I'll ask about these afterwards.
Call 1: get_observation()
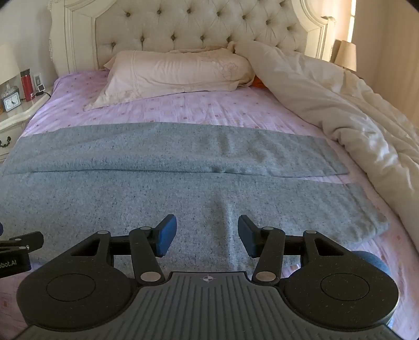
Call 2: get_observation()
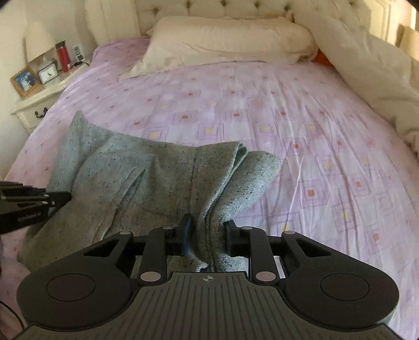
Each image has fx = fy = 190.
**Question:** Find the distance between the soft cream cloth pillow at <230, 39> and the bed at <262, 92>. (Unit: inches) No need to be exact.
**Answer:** About 10 inches.

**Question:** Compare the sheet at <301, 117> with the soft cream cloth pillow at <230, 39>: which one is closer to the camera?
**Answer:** The sheet.

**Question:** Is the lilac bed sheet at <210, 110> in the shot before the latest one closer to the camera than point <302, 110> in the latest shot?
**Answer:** No.

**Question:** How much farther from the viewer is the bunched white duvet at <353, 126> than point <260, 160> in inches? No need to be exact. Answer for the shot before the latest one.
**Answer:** About 3 inches.

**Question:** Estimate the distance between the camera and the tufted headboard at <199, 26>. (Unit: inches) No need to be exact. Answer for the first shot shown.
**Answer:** About 30 inches.

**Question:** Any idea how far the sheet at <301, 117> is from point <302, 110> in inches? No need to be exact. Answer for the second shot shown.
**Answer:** About 1 inch.

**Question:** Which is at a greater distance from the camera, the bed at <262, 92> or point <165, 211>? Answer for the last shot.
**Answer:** The bed at <262, 92>.

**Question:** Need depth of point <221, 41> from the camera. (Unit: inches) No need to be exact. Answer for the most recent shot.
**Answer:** About 18 inches.

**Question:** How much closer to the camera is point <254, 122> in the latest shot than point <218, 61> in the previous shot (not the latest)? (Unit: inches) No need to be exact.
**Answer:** 14 inches.

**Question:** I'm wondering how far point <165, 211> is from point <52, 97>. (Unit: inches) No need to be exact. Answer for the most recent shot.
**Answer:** About 35 inches.

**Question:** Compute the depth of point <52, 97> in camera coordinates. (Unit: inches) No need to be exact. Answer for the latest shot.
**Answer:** About 24 inches.

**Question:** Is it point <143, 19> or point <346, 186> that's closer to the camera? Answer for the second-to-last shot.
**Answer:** Point <346, 186>.

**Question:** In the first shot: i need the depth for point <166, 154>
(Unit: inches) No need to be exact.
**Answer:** About 12 inches.

